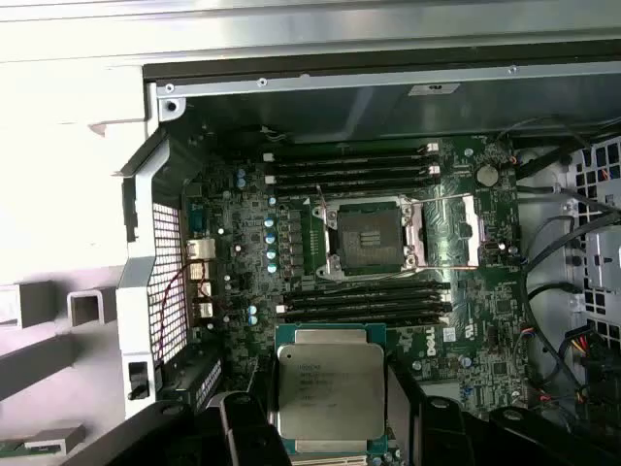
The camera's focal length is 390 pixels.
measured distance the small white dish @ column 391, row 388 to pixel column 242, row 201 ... no small white dish in view
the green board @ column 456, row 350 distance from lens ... 14.1 inches
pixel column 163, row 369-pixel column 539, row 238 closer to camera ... pixel column 163, row 369
